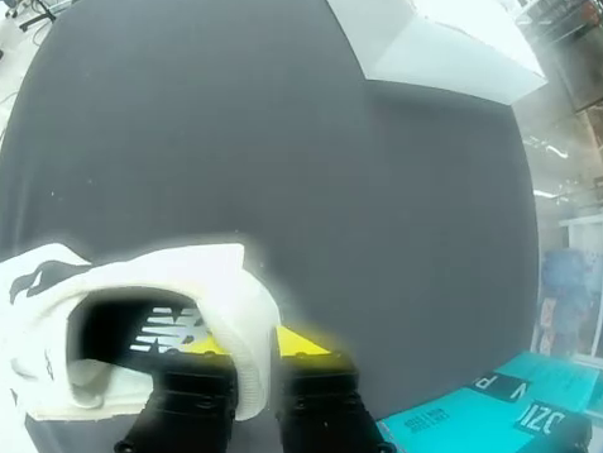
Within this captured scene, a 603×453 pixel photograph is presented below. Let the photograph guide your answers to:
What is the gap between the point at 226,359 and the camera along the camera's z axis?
0.081 meters

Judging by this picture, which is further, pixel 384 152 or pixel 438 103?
pixel 438 103

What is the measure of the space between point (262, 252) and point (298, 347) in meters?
0.108

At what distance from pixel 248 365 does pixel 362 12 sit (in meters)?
0.358

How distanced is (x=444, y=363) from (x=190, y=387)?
26.1 cm

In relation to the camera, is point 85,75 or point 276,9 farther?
point 276,9

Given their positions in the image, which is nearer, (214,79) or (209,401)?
(209,401)

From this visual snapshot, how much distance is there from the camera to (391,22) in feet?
0.817

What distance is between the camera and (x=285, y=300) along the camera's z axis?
19.5 centimetres

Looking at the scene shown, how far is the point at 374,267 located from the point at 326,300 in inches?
1.90

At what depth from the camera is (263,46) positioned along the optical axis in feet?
0.698

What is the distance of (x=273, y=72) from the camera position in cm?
21.1

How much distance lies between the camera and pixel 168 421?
52mm

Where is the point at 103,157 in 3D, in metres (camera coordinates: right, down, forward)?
(-0.163, -0.059, 0.172)

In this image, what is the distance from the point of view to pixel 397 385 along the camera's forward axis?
211 millimetres

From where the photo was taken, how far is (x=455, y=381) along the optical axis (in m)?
0.228

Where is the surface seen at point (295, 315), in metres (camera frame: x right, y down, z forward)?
(-0.004, 0.068, 0.196)

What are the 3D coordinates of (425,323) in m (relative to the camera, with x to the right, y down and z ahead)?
(0.120, 0.089, 0.221)

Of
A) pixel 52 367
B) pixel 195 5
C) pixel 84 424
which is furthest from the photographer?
pixel 195 5

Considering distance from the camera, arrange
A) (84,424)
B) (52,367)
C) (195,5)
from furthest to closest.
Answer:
(195,5), (84,424), (52,367)

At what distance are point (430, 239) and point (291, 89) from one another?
184 mm

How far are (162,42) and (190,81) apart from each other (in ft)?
0.223

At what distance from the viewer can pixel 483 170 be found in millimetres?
258
